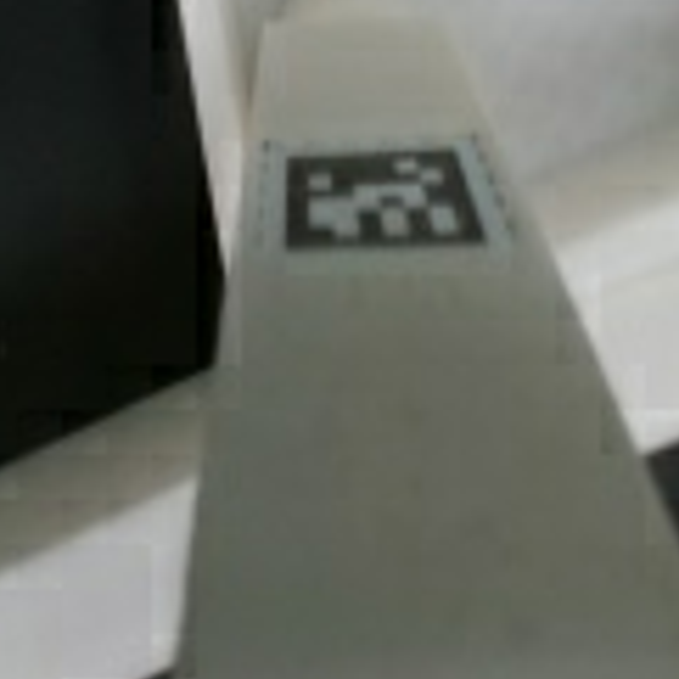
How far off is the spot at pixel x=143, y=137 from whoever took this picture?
0.179 metres
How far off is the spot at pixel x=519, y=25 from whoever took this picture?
0.178 metres
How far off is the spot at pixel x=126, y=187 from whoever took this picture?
0.181 metres
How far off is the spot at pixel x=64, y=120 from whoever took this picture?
0.177 metres
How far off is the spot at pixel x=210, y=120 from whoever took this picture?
0.150 metres
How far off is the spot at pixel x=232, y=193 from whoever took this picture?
0.154 metres
